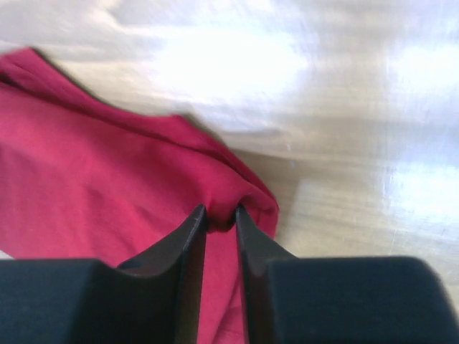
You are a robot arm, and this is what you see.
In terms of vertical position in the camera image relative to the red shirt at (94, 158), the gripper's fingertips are further down.
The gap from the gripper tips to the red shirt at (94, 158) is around 10.6 cm.
